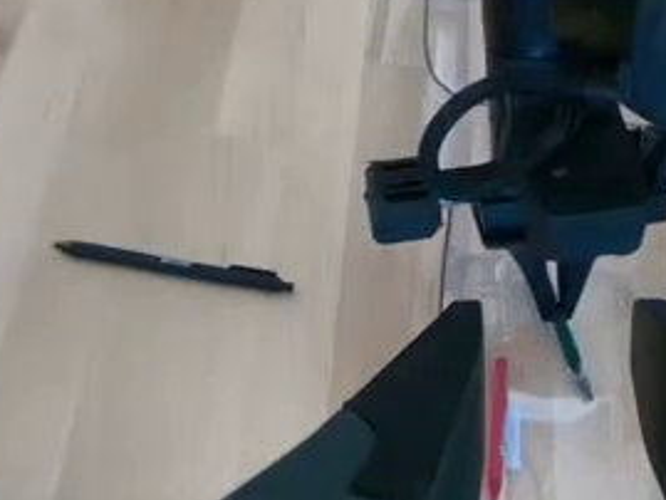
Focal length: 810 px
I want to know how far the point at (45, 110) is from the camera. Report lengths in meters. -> 0.566
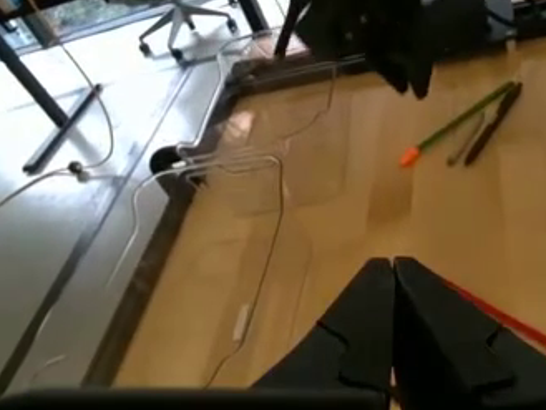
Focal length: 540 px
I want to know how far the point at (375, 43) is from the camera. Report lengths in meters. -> 0.455
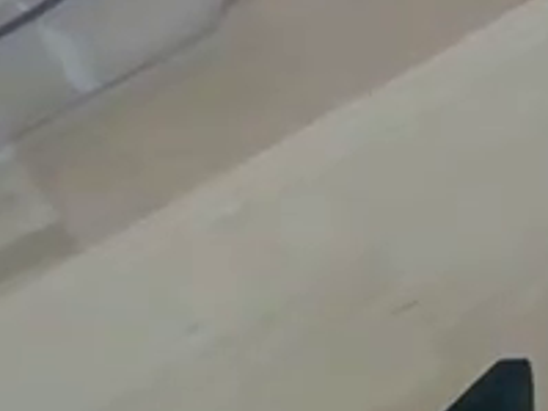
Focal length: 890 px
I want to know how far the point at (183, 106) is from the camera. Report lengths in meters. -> 0.309
